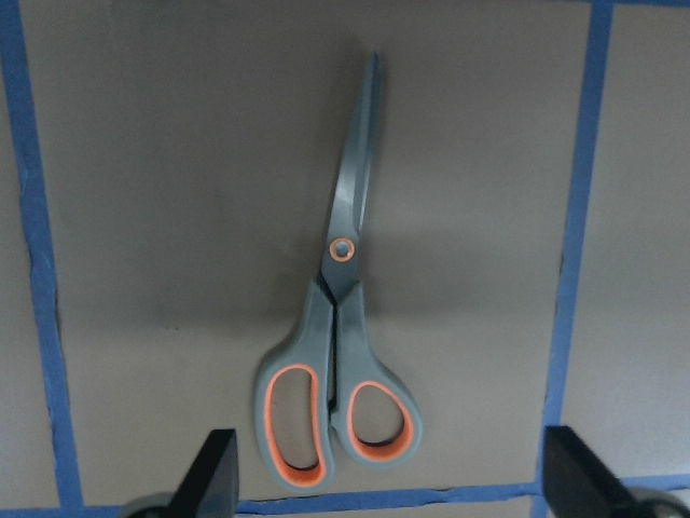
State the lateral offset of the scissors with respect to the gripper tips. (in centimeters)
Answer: 2.0 cm left
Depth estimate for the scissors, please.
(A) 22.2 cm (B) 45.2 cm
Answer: (A) 22.2 cm
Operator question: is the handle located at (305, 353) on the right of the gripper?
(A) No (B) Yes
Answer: (A) No
